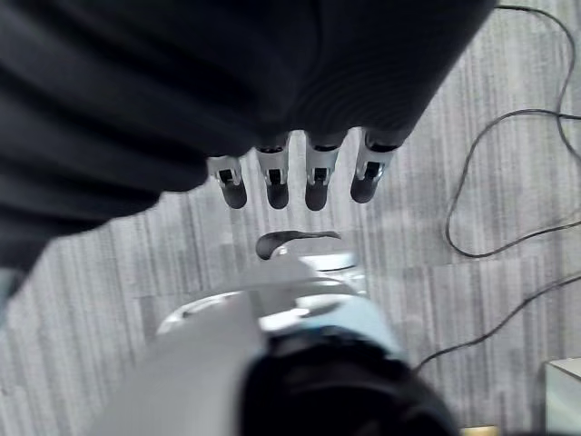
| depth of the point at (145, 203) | 93 millimeters |
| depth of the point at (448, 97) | 565 millimeters |
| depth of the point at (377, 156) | 139 millimeters |
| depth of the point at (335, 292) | 231 millimeters |
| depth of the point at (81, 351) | 701 millimeters |
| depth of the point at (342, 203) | 602 millimeters |
